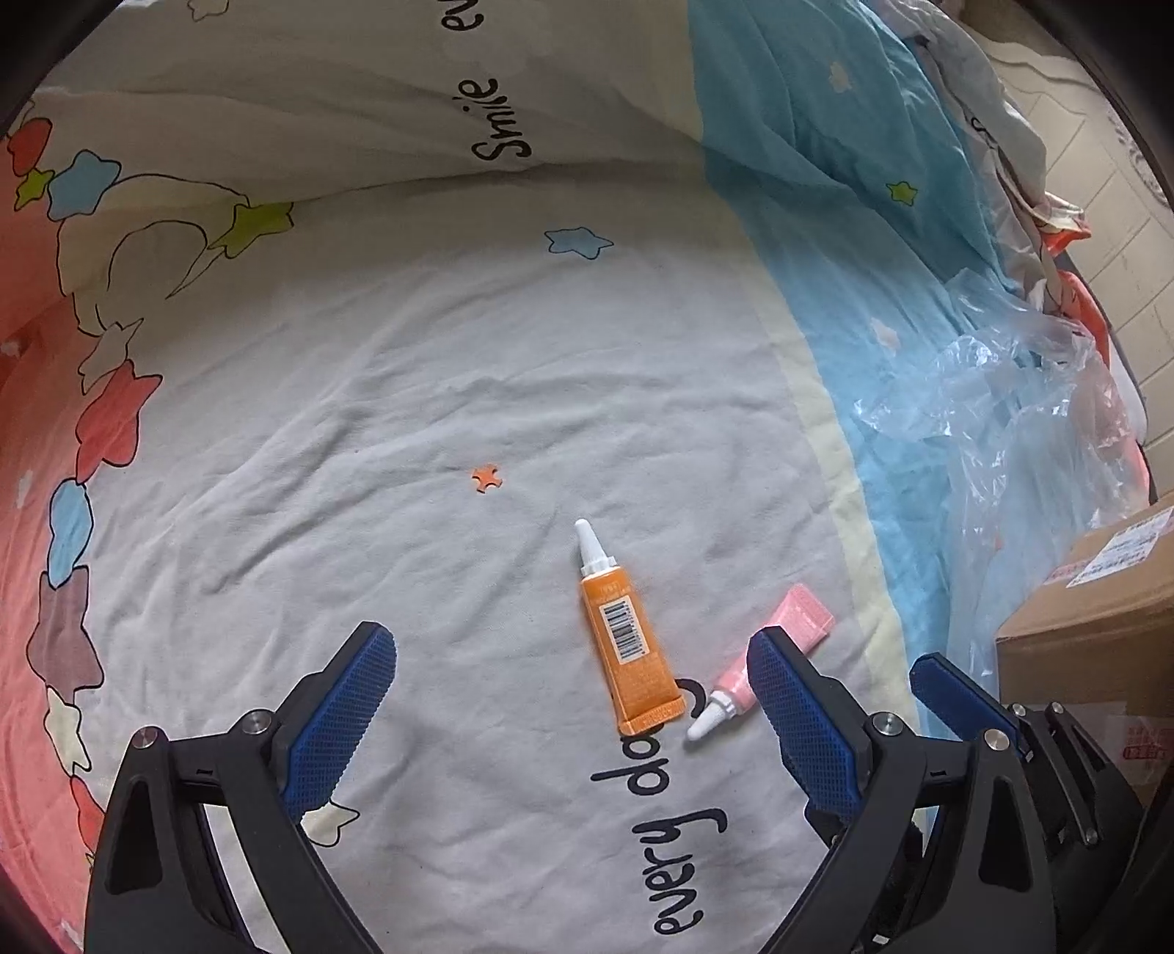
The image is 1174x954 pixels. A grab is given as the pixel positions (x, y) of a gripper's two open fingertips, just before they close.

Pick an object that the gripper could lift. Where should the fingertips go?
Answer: [[560, 640], [666, 596]]

